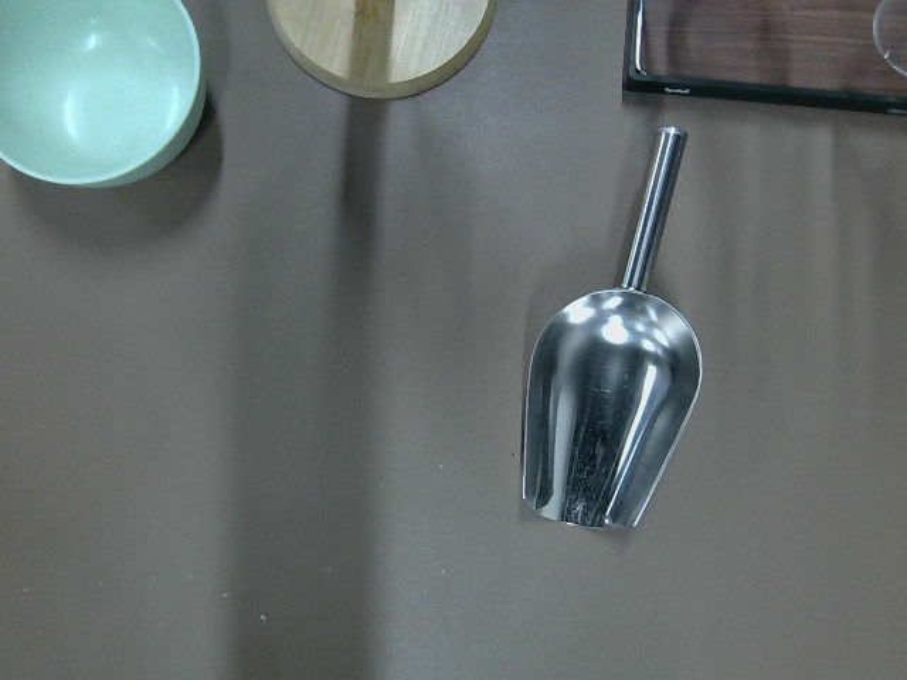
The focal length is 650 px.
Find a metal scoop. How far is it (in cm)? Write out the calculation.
Pixel: (612, 412)
Endpoints: (568, 304), (700, 363)
Span in pixels = √((700 − 568)² + (363 − 304)²) = 145 px
Real span ≈ 8.3 cm
Distance from the camera = focal length × real span ÷ span in pixels = 650 × 8.3 ÷ 145 = 37.2 cm
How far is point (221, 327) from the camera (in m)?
0.413
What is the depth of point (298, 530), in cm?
40.6
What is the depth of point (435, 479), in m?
0.409
